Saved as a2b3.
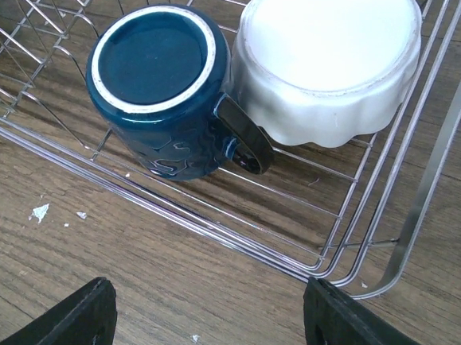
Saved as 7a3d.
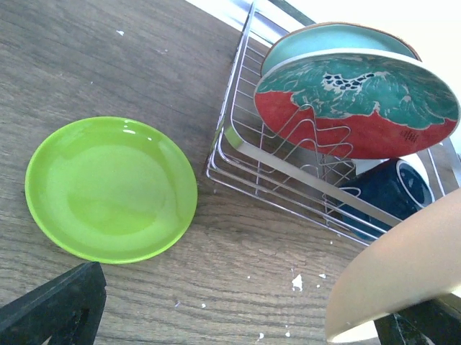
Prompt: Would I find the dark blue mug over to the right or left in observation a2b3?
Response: left

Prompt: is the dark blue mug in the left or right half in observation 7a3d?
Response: right

